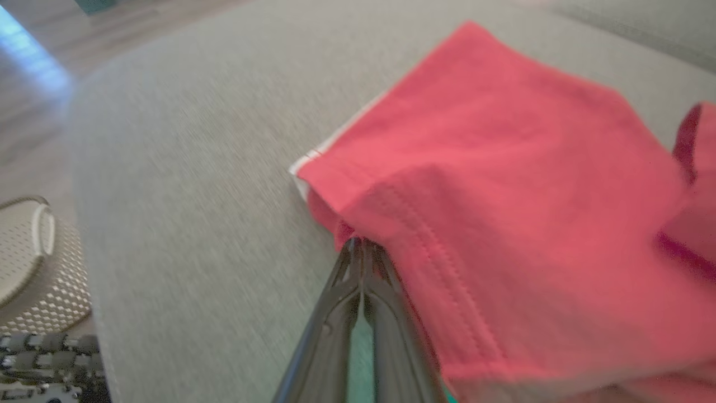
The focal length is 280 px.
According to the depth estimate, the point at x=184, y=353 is 5.1 inches from the camera.
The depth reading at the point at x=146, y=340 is 5.4 inches.
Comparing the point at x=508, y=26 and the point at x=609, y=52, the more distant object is the point at x=508, y=26.
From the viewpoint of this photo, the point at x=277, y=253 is 5.7 inches away.
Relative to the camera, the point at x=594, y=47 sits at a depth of 8.4 inches.
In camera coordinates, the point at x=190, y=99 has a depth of 8.5 inches.
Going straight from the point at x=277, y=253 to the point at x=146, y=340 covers 3.2 inches.
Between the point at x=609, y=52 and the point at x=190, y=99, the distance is 13.3 inches.
